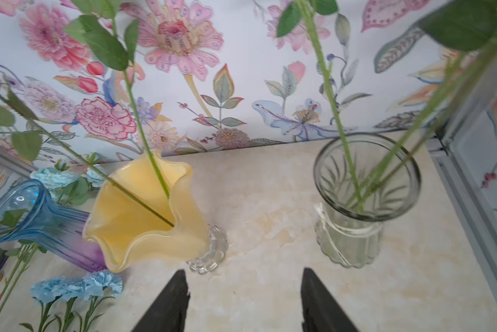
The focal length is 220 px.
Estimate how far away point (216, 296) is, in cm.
40.3
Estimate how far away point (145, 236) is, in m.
0.238
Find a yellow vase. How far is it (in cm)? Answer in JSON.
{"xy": [143, 239], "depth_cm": 23.7}
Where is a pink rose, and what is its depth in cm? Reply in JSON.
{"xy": [106, 121], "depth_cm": 54.0}
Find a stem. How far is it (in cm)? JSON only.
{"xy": [188, 75], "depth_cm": 42.2}
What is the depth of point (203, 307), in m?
0.399
